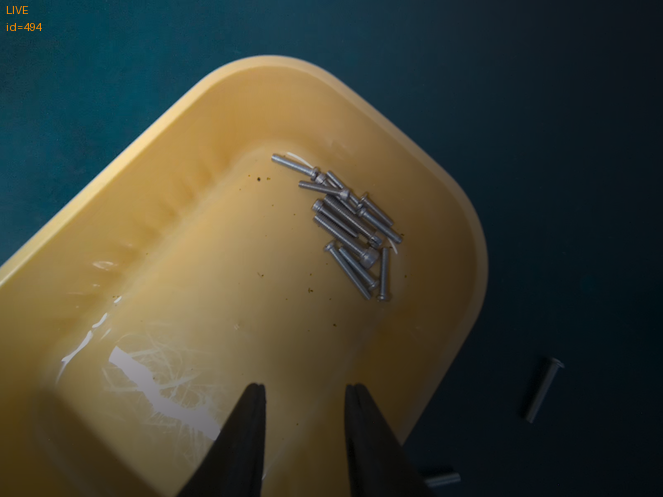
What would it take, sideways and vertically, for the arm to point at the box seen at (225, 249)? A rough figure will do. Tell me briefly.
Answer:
The offset is 2 inches to the left and 0 inches up.
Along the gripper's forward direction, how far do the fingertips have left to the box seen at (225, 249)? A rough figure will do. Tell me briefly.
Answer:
Around 4 inches forward.
